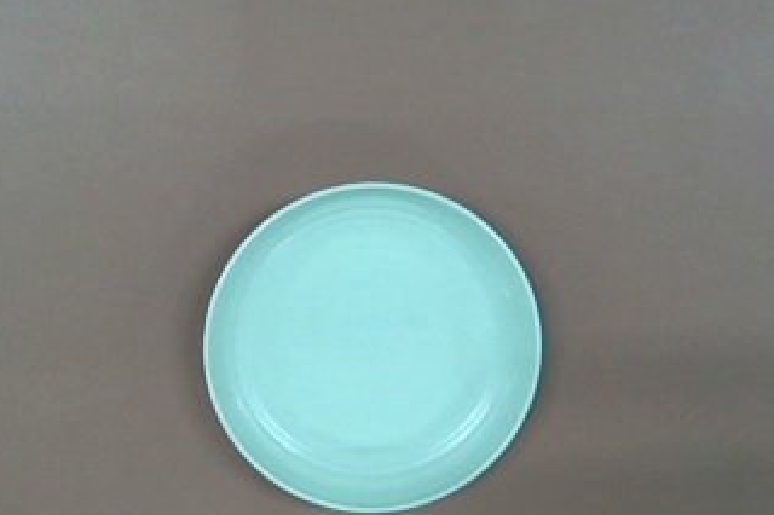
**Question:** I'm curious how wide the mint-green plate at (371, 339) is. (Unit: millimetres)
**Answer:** 199 millimetres

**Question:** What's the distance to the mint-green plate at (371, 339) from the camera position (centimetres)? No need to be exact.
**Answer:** 57 centimetres

